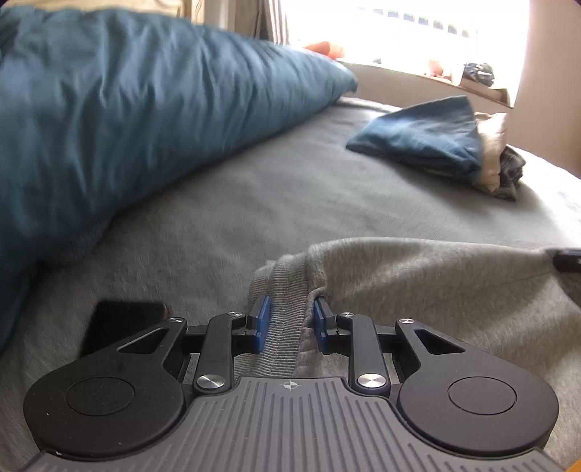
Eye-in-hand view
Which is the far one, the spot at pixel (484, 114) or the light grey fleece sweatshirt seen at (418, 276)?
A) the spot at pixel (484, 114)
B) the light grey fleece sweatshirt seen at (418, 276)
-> A
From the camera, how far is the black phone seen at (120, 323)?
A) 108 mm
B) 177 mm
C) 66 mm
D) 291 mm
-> B
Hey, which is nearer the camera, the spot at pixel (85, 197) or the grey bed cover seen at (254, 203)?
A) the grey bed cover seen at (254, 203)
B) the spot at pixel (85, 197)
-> B
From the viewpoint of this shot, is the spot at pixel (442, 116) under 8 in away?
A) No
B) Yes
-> A
